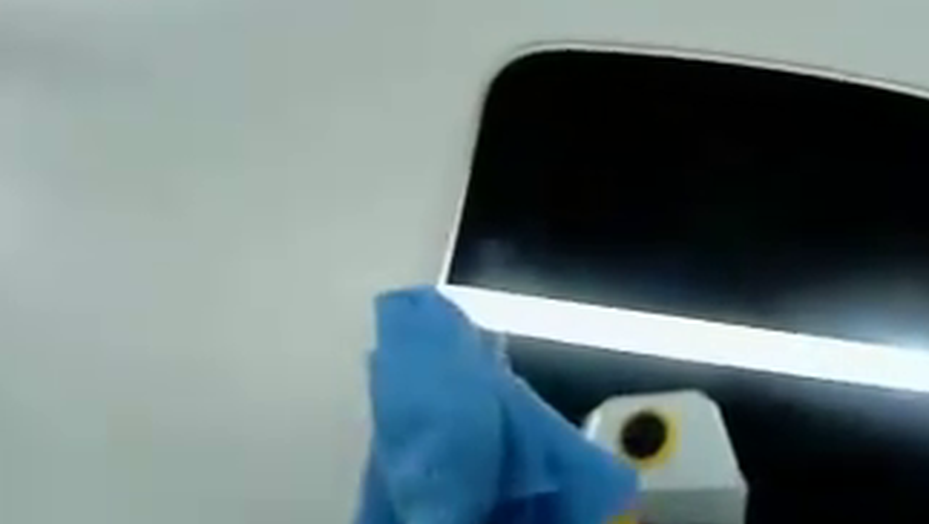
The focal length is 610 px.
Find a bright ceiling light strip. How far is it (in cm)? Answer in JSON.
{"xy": [596, 326], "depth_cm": 13.6}
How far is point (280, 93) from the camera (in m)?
0.196
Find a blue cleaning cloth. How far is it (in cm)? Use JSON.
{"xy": [476, 470], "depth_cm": 10.2}
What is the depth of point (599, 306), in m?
0.137
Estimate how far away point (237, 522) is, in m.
0.160
